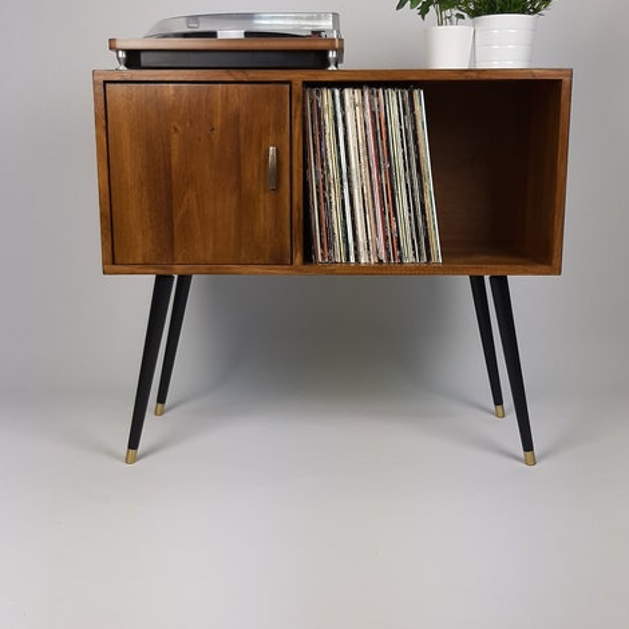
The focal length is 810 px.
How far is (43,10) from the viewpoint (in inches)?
74.9

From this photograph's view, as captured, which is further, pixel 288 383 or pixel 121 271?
pixel 288 383

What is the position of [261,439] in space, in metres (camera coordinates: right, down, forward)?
(-0.11, 0.26, 1.69)

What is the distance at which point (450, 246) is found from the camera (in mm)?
1762

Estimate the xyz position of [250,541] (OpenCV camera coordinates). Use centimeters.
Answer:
(-10, 35, 127)

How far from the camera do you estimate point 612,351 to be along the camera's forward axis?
6.77 feet

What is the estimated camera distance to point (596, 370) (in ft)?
6.74

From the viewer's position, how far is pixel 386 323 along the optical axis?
6.87 ft

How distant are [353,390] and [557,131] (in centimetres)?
83

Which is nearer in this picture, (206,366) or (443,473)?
(443,473)

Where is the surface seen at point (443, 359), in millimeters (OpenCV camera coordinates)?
(333, 115, 2084)

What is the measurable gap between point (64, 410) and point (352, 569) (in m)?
0.96

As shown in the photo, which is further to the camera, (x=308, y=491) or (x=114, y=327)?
(x=114, y=327)

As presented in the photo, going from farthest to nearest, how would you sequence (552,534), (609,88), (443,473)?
(609,88) > (443,473) > (552,534)

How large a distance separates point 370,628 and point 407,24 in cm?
140

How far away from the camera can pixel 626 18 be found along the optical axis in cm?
189

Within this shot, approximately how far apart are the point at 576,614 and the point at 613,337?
1.14 m

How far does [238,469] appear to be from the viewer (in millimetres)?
1536

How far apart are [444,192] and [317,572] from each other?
94 cm

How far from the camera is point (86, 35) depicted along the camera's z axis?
1.92 metres

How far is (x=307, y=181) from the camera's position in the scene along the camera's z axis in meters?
1.45

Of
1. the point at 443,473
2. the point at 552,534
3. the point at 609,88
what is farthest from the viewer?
the point at 609,88

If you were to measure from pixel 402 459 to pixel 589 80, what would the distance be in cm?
104
